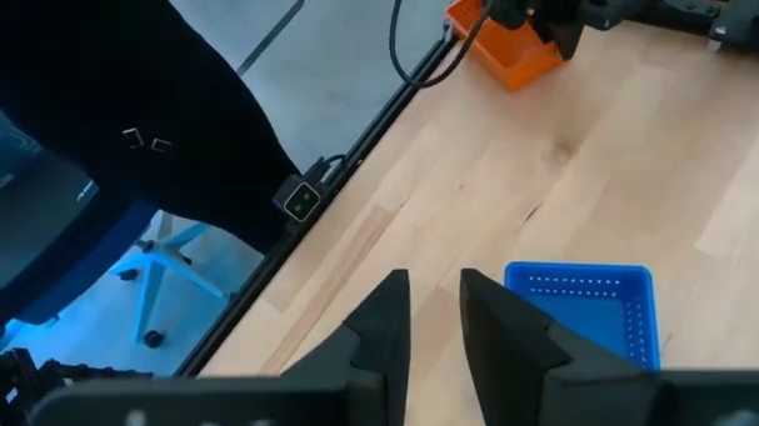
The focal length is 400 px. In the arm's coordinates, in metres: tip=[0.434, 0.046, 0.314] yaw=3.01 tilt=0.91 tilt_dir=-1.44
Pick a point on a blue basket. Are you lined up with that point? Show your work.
Blue basket: at (595, 295)
Going straight down, the gripper lands at: (517, 401)
Offset right in the image ≈ 0.085 m
Offset up in the image ≈ 0.089 m
Image right, in the arm's axes = (cos(yaw), sin(yaw)) = (cos(3.01), sin(3.01)) = (-0.991, 0.131)
Image up, in the arm's axes = (-sin(yaw), cos(yaw)) = (-0.131, -0.991)
Move = offset right * image right + offset up * image up = 0.085 * (-0.991, 0.131) + 0.089 * (-0.131, -0.991) = (-0.096, -0.077) m
Goal = tip + move = (0.434, 0.046) + (-0.096, -0.077) = (0.338, -0.031) m
Distance to move = sqrt((-0.096)^2 + (-0.077)^2) = 0.123 m
Lined up (within 0.02 m)? 0.123 >= 0.02, so no
